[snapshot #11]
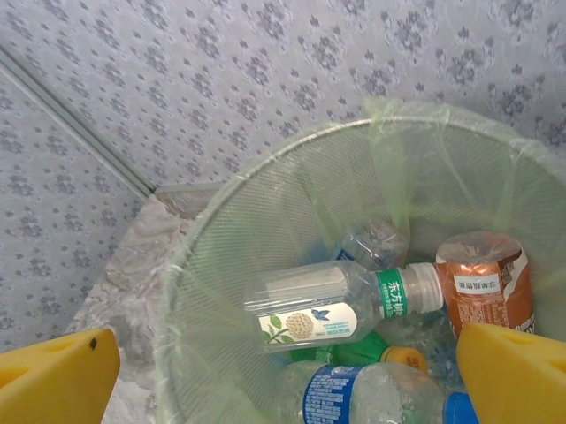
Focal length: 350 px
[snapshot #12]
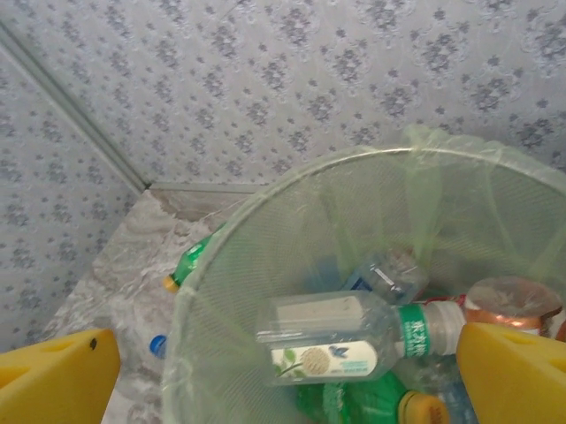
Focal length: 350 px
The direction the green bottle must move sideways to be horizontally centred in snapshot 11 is left.
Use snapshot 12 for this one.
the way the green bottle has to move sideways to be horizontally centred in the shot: right.
